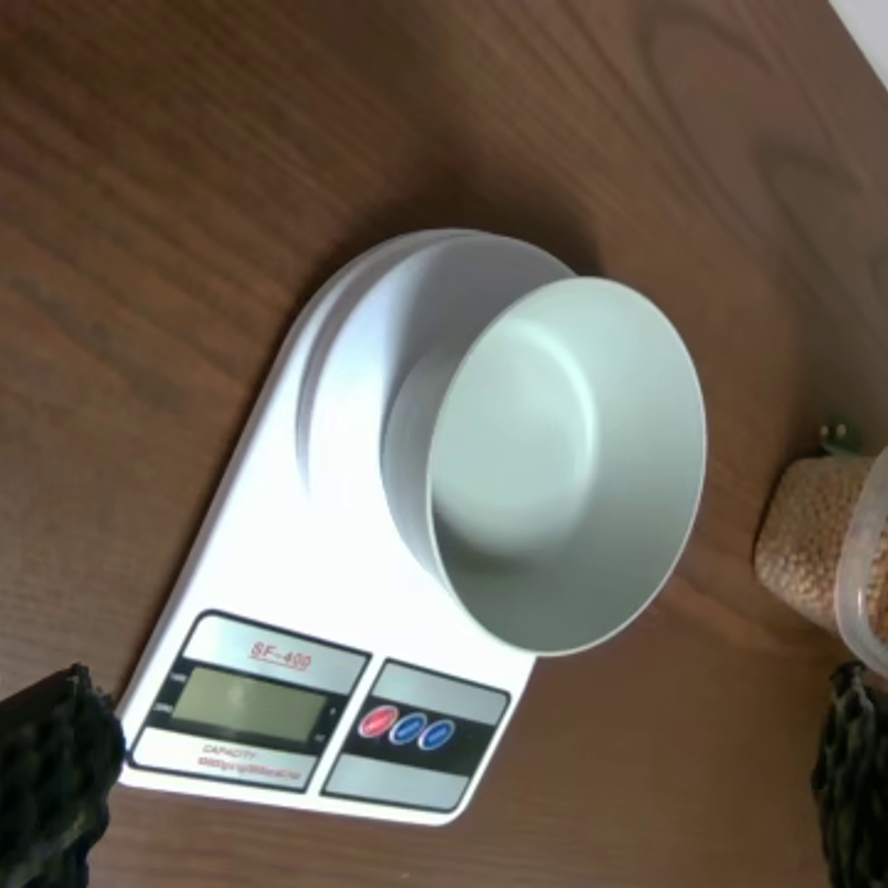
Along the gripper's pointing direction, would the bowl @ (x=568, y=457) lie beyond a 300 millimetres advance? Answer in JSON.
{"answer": false}
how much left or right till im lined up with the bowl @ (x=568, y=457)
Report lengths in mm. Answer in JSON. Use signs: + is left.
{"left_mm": -36}
